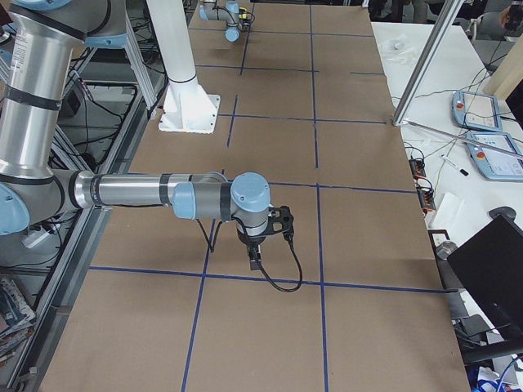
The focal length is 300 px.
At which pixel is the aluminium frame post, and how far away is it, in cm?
(448, 13), 101.6 cm
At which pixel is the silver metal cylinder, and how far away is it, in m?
(443, 251), 1.080 m
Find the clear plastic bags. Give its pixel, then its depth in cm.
(397, 51), 195.3 cm
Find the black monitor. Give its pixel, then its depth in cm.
(490, 262), 82.3 cm
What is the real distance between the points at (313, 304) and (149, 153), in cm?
92.7
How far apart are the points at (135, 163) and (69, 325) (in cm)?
65.2
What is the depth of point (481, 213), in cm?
127.9
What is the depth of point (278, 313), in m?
0.955
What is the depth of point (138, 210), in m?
1.168
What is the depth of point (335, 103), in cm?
154.3
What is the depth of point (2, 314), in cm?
149.5
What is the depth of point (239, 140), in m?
1.388
